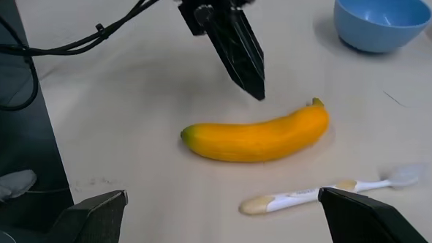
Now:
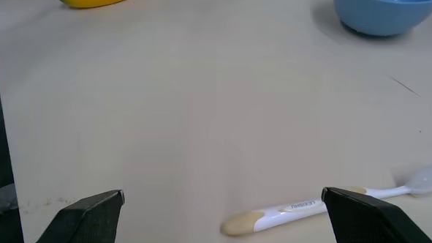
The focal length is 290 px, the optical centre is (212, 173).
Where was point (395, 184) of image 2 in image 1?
[380, 178]
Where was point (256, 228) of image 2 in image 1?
[268, 209]
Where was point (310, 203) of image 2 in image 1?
[311, 190]
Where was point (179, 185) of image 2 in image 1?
[203, 173]
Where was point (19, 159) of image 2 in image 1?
[63, 145]
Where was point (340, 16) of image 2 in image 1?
[339, 33]
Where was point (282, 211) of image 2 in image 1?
[289, 197]
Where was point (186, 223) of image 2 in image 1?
[210, 204]
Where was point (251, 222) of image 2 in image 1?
[264, 204]
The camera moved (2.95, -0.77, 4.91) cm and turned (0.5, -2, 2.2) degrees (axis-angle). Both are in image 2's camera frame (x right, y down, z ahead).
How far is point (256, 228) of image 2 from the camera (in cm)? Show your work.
Same point in image 1: (268, 209)
Lens distortion: small
With the camera's turn undone = (268, 209) rotated by (-0.5, 2, -2.2) degrees = (280, 209)
Disparity in x = 280 − 256 = 24 px
Pixels from centre = 280 − 212 = 68 px
Depth = (focal length × move right − pixels from centre × move ahead) / disparity = (290 × 2.95 − 68 × 4.91) / 24 = (855.5 − 333.88) / 24 = 521.62 / 24 = 21.7 cm
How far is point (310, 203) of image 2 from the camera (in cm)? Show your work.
Same point in image 1: (311, 190)
Lens distortion: small
With the camera's turn undone = (311, 190) rotated by (-0.5, 2, -2.2) degrees = (323, 189)
Disparity in y = 189 − 203 = -14 px
Pixels from centre = 189 − 173 = 16 px
Depth = (focal length × move down − pixels from centre × move ahead) / disparity = (290 × (-0.77) − 16 × 4.91) / (-14) = (-223.3 − 78.56) / (-14) = -301.86 / (-14) = 21.6 cm
